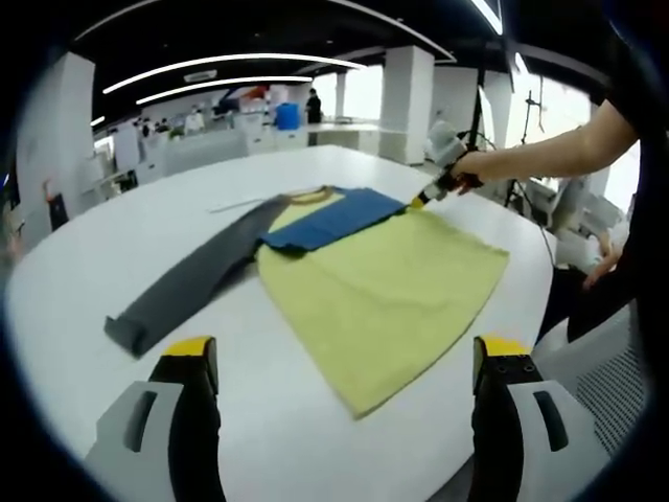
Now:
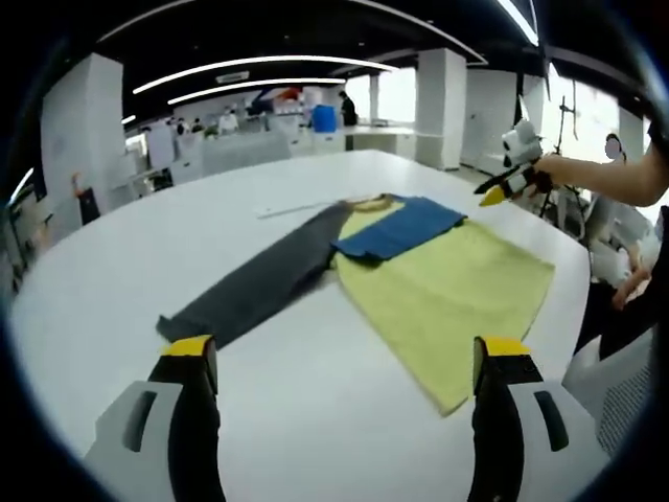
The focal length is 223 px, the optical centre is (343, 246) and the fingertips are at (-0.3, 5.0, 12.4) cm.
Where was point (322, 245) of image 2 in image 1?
[250, 238]
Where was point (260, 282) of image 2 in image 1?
[193, 277]
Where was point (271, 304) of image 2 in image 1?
[197, 300]
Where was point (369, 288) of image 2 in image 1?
[287, 279]
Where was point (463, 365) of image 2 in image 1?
[387, 363]
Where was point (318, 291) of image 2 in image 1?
[241, 284]
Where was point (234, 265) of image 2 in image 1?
[174, 262]
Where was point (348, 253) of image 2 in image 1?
[273, 245]
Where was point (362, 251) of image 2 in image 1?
[285, 242]
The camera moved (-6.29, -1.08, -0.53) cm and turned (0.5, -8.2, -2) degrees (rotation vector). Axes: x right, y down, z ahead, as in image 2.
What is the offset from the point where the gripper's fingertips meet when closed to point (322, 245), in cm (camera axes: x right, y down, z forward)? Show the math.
In image 1: (250, 238)
Lens distortion: too large to triangulate
Depth ≈ 36.2 cm
Right of the camera = (x − centre x) × depth / focal length = (322 − 343) × 36.2 / 223 = -3.4 cm
Down from the camera = (y − centre y) × depth / focal length = (245 − 246) × 36.2 / 223 = -0.2 cm
From the fingertips = (right, down, depth) − fingertips = (-3.4, -0.2, 36.2) − (-0.3, 5.0, 12.4) = (-3.1, -5.2, 23.8) cm
Is that point where the fingertips would close? no
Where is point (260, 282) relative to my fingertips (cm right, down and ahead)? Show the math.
In image 1: (193, 277)
Lens distortion: too large to triangulate
Depth ≈ 29.1 cm
Right of the camera ≈ -11.5 cm
Down from the camera ≈ 5.1 cm
From the fingertips = (right, down, depth) − fingertips = (-11.5, 5.1, 29.1) − (-0.3, 5.0, 12.4) = (-11.2, 0.1, 16.7) cm
Is that point where the fingertips would close? no
